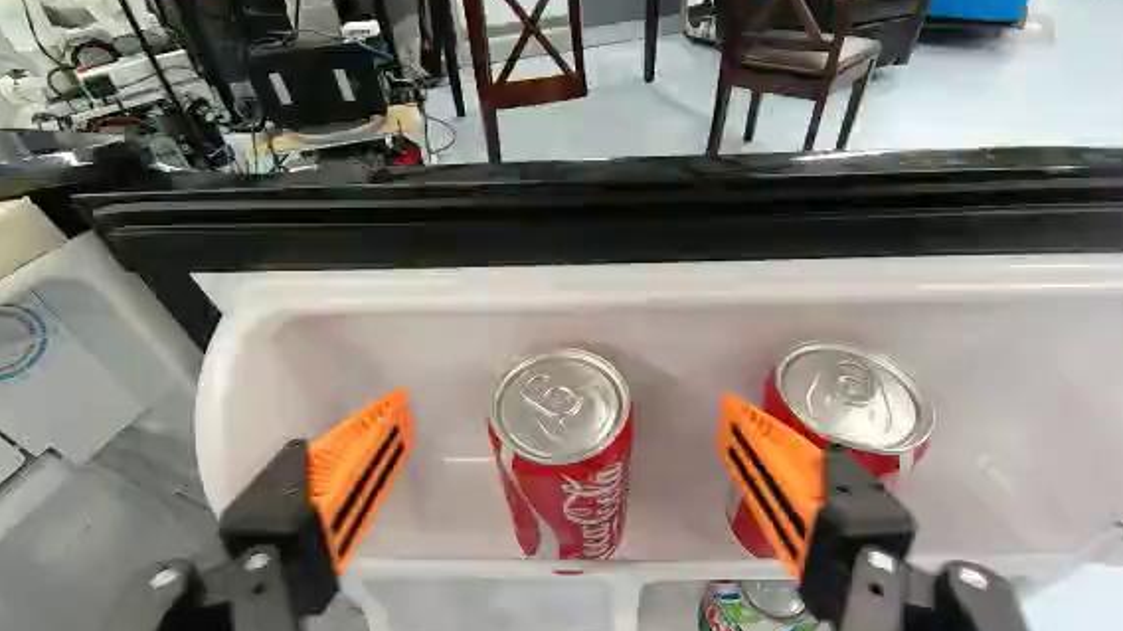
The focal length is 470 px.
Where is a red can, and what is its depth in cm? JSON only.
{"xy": [562, 404], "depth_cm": 18.3}
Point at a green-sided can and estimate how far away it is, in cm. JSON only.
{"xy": [756, 622], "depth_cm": 29.0}
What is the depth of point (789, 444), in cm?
15.1
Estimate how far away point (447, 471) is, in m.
0.266
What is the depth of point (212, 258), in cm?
17.8
